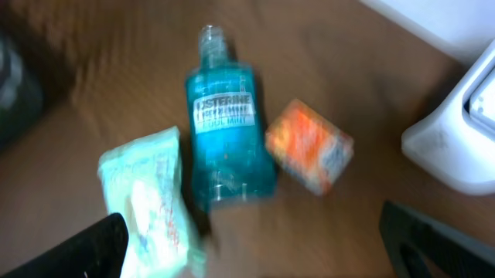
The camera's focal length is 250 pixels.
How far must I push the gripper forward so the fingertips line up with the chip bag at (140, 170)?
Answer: Approx. 12.4 centimetres
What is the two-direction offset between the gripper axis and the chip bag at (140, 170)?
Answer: Left 9.7 centimetres / down 5.1 centimetres
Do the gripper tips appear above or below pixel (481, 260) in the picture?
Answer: Above
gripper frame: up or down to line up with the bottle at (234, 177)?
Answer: Down
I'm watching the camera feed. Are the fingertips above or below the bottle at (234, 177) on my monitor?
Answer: Below
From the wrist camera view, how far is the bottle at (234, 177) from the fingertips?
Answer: Approx. 13.2 centimetres
